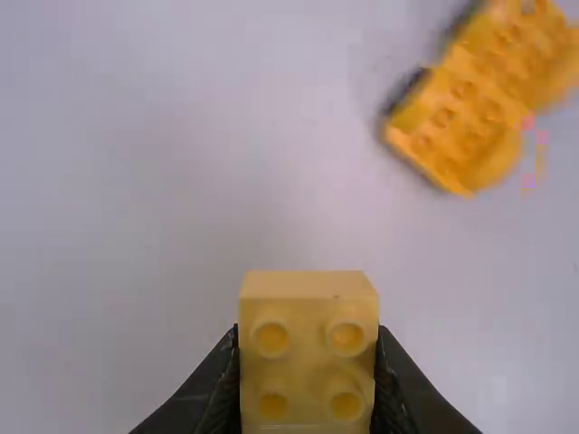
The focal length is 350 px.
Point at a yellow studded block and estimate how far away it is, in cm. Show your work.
Position in the image: (308, 323)
Opposite edges: (241, 352), (374, 352)
Apparent size = 374 - 241 = 133 px
True size ≈ 3.1 cm
Depth = focal length × true size / apparent size = 350 × 3.1 / 133 = 8.2 cm
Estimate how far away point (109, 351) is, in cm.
18.6
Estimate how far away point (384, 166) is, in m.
0.185
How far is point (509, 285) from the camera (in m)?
0.199
